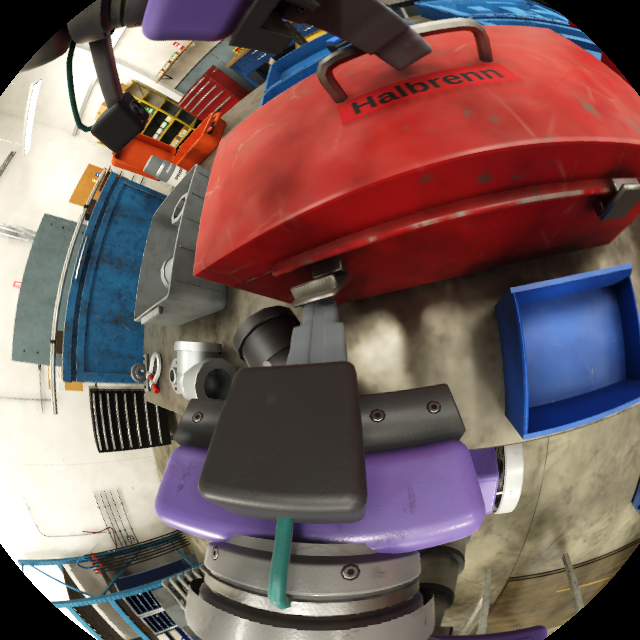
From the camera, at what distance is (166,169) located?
1.686ft

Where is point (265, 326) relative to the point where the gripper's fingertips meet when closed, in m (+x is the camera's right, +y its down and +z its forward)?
(-0.060, 0.009, 0.089)

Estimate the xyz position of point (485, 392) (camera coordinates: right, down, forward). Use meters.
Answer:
(0.163, 0.072, 0.185)

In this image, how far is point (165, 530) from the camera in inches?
88.35

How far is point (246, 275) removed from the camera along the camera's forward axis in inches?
6.86

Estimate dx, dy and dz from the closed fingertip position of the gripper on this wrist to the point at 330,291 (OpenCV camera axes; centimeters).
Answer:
(0.4, -1.4, -2.6)

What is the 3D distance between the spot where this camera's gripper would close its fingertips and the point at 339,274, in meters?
0.033

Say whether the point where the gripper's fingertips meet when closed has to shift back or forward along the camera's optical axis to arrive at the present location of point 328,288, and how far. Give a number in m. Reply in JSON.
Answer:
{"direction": "back", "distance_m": 0.021}

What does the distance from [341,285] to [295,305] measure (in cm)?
3.1

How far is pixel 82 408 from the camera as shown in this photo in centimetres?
192.0

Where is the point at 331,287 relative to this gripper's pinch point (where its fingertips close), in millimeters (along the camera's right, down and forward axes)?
(5, -17, -22)

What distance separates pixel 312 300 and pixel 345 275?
0.036m

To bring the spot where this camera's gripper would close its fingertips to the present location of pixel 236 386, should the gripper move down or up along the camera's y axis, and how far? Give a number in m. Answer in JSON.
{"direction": "down", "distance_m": 0.018}

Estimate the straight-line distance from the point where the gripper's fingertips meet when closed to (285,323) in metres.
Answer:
0.106

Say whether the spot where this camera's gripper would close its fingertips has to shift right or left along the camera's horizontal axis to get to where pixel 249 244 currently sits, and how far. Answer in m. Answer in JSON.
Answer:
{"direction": "left", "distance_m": 0.044}

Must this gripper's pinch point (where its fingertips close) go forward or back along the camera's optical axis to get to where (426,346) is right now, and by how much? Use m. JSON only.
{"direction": "forward", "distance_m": 0.067}

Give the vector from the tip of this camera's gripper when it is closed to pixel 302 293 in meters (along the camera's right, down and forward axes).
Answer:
(-0.013, -0.014, -0.012)

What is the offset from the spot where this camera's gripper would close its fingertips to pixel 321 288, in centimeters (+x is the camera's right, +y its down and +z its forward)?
(-0.1, -1.6, -1.9)

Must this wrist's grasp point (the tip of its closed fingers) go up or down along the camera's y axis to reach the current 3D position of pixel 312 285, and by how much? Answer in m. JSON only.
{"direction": "up", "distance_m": 0.018}
